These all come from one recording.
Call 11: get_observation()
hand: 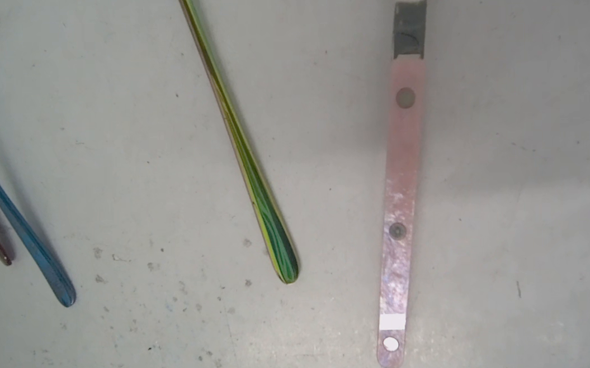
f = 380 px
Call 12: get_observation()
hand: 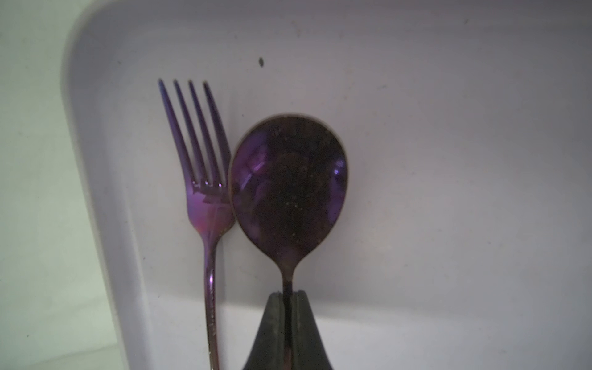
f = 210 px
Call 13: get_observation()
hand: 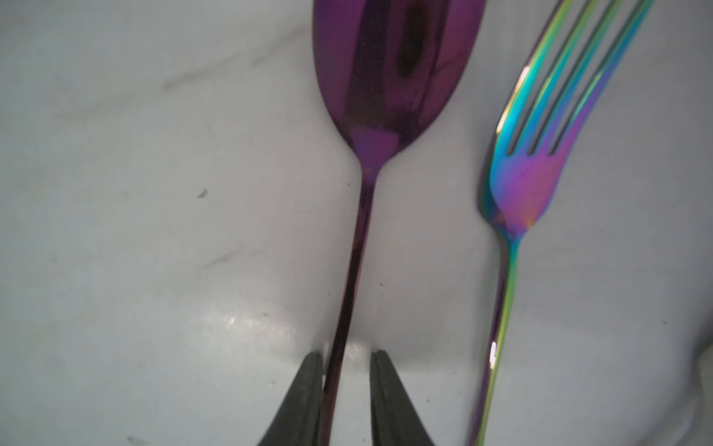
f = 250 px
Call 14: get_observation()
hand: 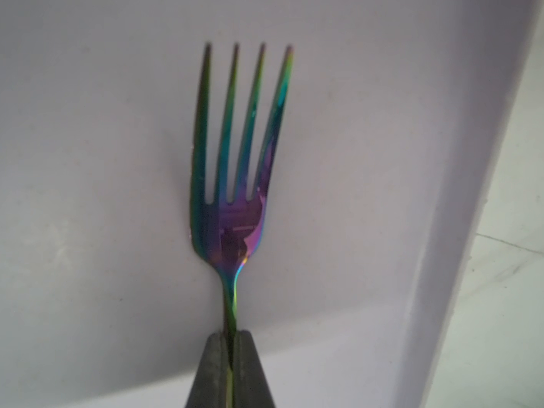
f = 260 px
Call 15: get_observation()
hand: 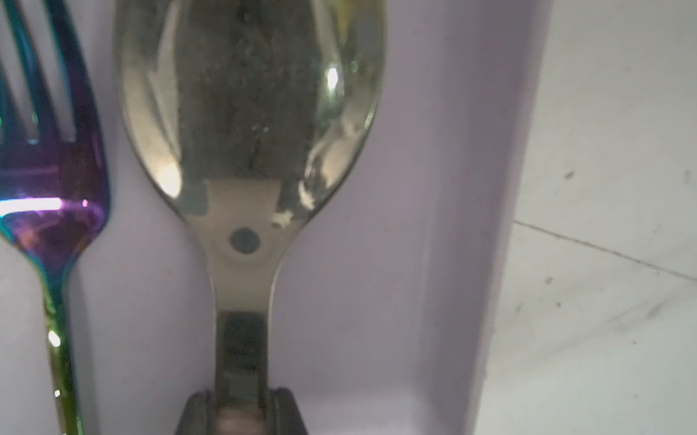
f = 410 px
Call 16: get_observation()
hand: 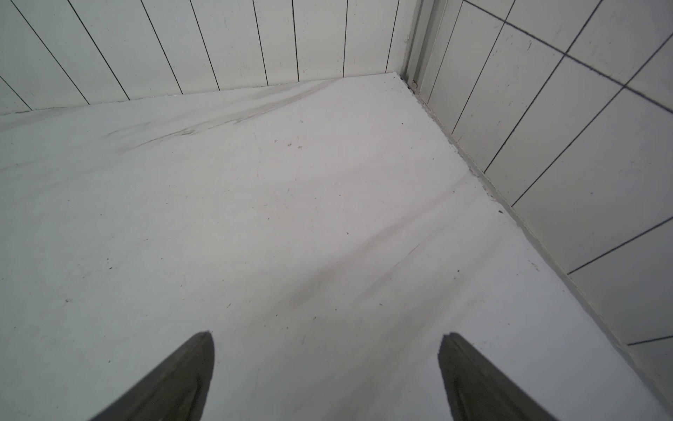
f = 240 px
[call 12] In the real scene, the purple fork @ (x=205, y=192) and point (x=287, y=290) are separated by 5.2 centimeters, point to point.
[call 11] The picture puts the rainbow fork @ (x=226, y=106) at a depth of 16.2 centimeters.
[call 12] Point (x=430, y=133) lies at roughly 8.2 centimeters from the camera.
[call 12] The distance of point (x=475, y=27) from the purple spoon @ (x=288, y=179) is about 8.3 centimeters.
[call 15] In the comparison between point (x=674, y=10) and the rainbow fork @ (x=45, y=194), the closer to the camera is the rainbow fork @ (x=45, y=194).
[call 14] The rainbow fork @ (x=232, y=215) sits 7.8 centimeters from the camera.
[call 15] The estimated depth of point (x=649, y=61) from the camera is 10.4 centimeters.
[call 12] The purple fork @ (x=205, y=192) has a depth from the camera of 9.0 centimeters.
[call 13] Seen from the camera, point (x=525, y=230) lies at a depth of 7.9 centimeters.
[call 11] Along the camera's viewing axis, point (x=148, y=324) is 19.6 centimeters out.
